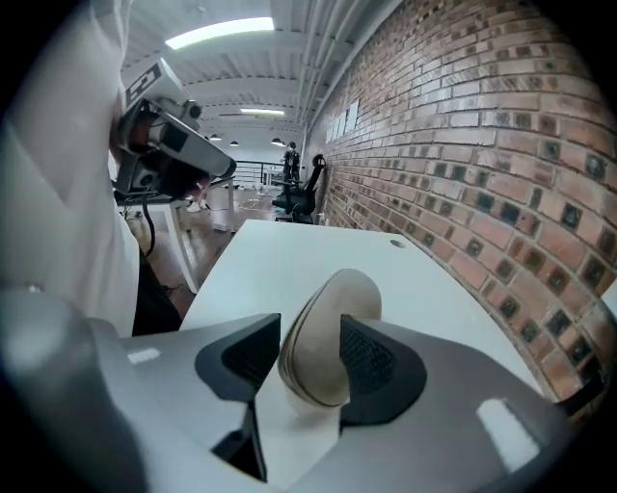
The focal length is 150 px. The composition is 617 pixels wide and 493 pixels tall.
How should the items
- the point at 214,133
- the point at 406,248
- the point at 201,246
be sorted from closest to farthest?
the point at 406,248
the point at 201,246
the point at 214,133

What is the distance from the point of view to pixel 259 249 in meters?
0.317

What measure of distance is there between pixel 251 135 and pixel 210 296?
483.7 centimetres

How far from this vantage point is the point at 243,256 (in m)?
0.287

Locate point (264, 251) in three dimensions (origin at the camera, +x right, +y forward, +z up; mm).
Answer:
(-102, 314, -16)

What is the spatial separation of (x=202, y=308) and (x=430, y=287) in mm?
441

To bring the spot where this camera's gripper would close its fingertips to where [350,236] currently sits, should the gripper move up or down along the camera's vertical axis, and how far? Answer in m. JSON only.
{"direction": "up", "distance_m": 0.079}

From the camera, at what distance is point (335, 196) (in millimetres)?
1408

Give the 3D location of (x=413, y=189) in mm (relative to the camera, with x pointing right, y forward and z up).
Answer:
(397, 478, 216)

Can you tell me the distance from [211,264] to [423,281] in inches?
67.75

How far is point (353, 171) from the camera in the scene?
101.1 cm

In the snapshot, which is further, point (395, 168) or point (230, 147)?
point (230, 147)

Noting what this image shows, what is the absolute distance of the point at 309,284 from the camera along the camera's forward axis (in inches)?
9.80

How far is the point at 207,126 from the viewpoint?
314.4 cm

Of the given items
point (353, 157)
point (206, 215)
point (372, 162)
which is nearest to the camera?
point (372, 162)

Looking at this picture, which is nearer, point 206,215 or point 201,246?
point 201,246

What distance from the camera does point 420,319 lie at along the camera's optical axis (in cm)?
20.0

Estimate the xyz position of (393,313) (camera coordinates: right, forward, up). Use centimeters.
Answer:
(13.9, 21.1, -11.5)

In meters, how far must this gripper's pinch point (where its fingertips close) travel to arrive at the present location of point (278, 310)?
0.104

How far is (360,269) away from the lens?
0.307m

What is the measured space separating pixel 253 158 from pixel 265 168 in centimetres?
57.5

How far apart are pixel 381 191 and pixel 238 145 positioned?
182.09 inches

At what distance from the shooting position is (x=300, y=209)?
6.142 feet

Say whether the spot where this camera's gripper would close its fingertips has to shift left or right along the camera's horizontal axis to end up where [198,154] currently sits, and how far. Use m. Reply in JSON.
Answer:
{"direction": "left", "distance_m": 0.094}

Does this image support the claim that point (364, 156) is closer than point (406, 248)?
No

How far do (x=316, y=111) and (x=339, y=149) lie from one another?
2613mm

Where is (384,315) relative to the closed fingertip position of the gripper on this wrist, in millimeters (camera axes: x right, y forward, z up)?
(125, 100, -60)
